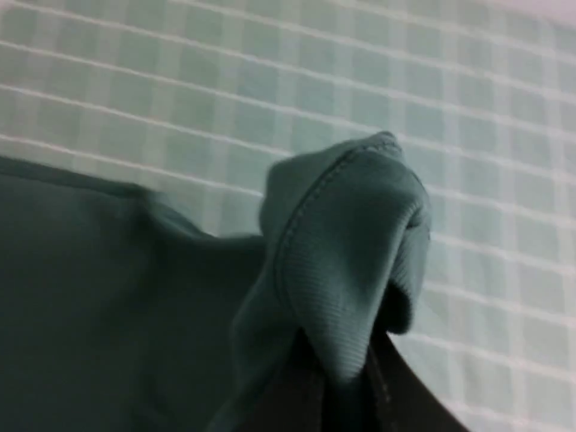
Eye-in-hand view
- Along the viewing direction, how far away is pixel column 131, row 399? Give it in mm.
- 325 millimetres
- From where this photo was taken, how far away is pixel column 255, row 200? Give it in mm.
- 408 millimetres
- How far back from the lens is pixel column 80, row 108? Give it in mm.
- 413 millimetres
